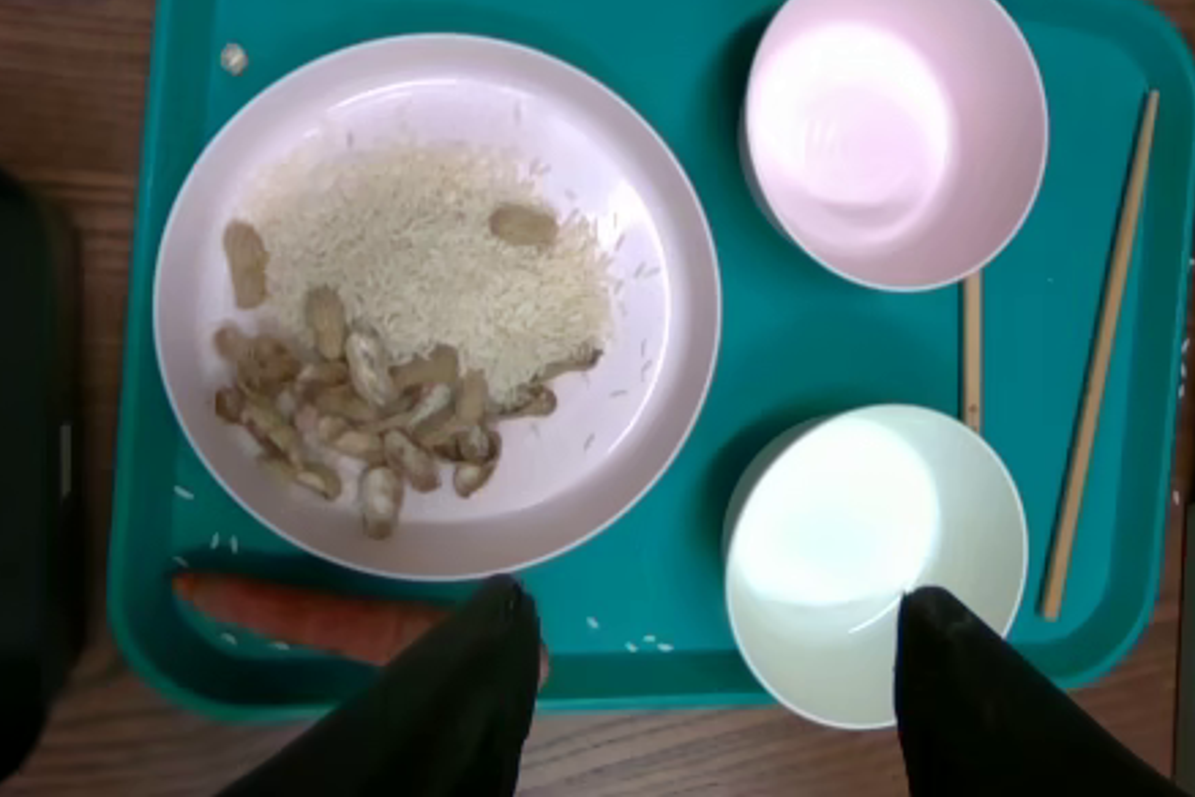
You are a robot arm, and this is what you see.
Which half of a mirrored copy of this photo contains the pale-pink bowl at [896, 132], right or left?
left
Splitting the image down the middle and listing items per half, on which half's list, left or right, does the pale-pink bowl at [896, 132] not appear?
left
